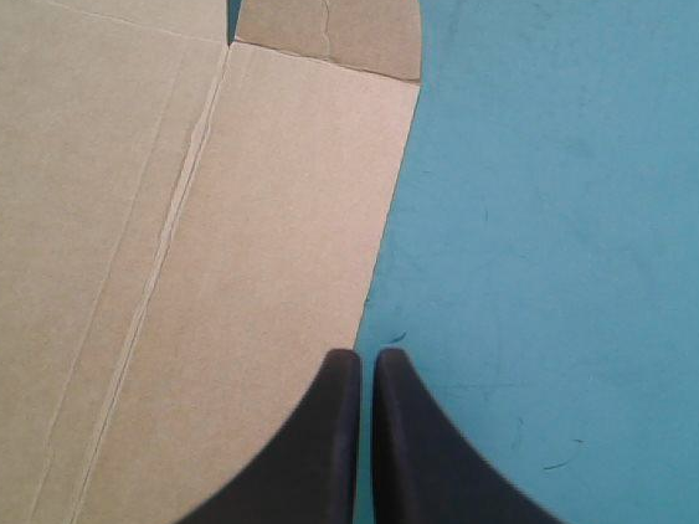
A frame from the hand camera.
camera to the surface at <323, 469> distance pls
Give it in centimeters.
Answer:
Approx. 7.8 cm.
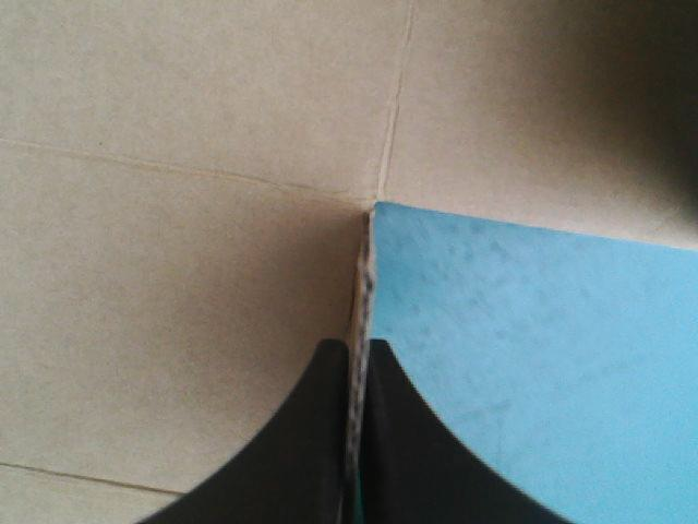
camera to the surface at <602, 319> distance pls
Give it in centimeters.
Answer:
Approx. 19.7 cm.
